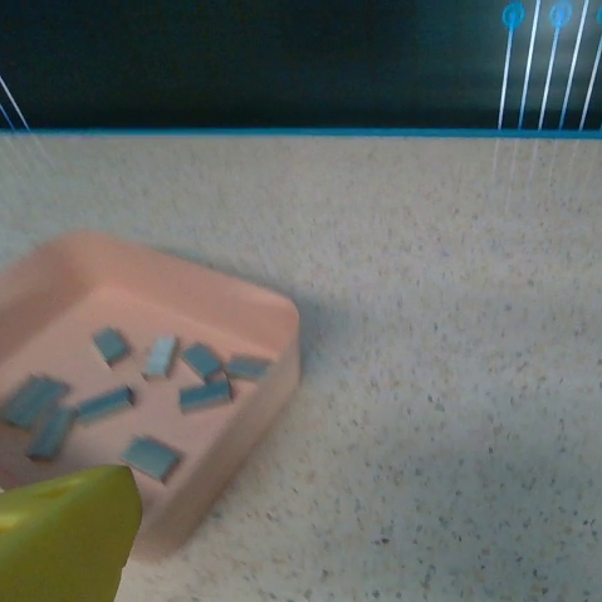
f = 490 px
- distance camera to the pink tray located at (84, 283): 31cm.
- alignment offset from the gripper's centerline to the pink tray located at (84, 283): Left by 19cm; down by 5cm.
